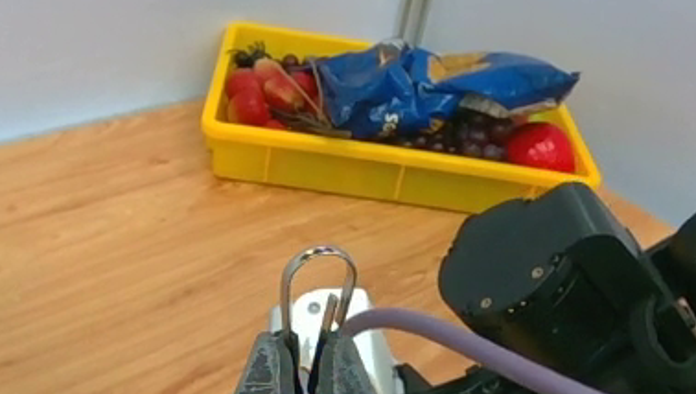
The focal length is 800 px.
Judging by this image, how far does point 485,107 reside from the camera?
2.441 ft

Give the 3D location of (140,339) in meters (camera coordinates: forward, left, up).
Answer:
(0.558, 0.149, -0.102)

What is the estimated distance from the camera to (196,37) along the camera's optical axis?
87.2 cm

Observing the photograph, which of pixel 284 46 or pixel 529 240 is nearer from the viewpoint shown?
pixel 529 240

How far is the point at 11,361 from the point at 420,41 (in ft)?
2.439

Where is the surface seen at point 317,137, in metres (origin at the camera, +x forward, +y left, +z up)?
(0.719, 0.028, 0.052)

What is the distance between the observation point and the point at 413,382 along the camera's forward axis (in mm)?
390

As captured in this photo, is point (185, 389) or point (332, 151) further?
point (332, 151)

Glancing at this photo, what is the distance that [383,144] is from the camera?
72.7 cm

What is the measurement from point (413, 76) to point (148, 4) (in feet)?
0.907

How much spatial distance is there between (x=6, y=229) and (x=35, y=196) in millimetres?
54

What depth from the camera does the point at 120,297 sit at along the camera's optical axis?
0.589 meters

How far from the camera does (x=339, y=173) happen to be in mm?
740

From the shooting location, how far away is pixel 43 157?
727mm

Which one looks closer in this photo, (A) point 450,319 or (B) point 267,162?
(A) point 450,319

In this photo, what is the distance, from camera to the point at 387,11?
1063 millimetres

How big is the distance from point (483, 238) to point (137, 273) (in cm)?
37.4
